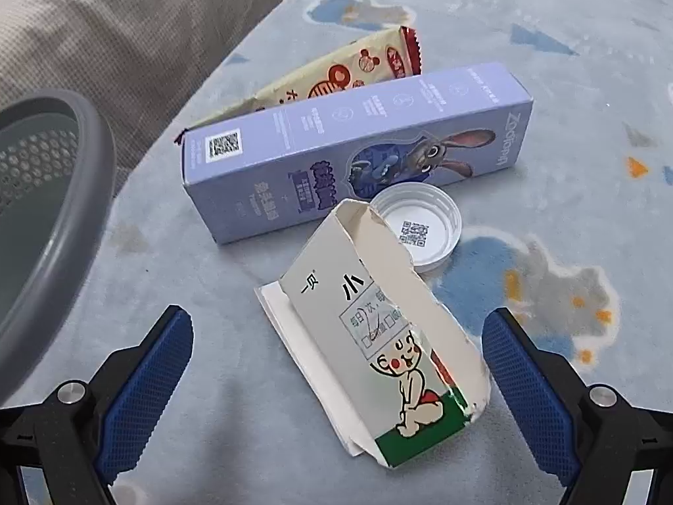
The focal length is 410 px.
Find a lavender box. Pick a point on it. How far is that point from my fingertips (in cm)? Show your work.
Where the fingertips would meet: pixel (341, 313), depth ≈ 12.9 cm
Lavender box: pixel (266, 169), depth ≈ 15.1 cm
Forward = object depth − fingertip depth = 15.1 − 12.9 = 2.2 cm
Right of the fingertips ≈ -2.8 cm
Down from the fingertips ≈ -4.9 cm
Distance = √(forward² + right² + down²) = √(2.2² + (-2.8)² + (-4.9)²) = 6.1 cm
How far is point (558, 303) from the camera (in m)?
0.148
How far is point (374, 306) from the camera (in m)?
0.117
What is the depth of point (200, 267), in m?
0.175
